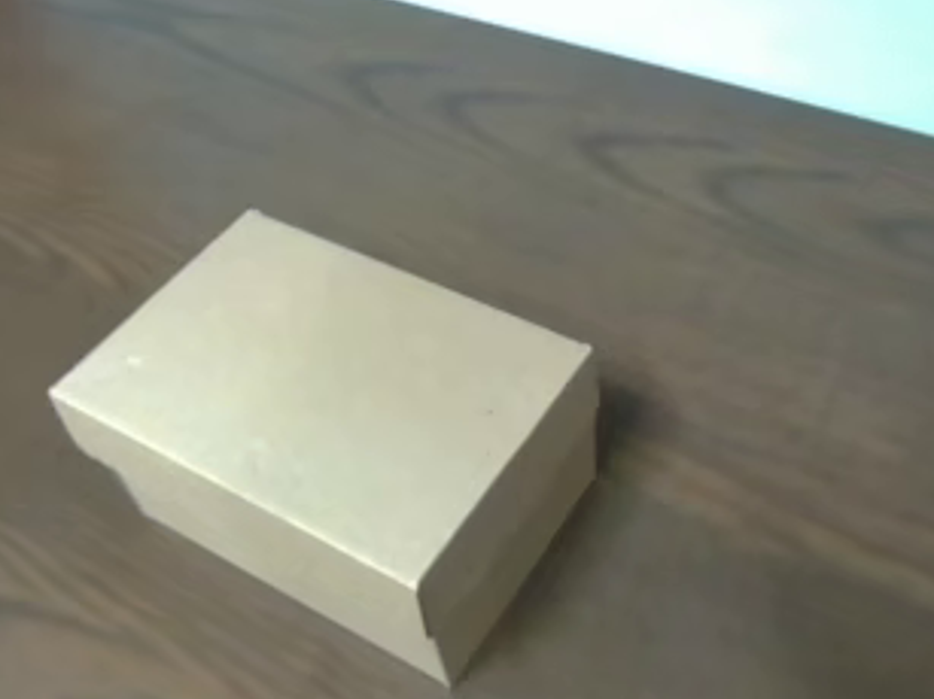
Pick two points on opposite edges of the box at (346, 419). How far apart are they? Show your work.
True size ~ 21.0 cm
Edges: (143, 304), (548, 534)
Size in the image = sqrt((548 - 143)**2 + (534 - 304)**2) = 466 px
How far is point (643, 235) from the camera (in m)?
0.607
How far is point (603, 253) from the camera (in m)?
0.600
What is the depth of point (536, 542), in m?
0.463
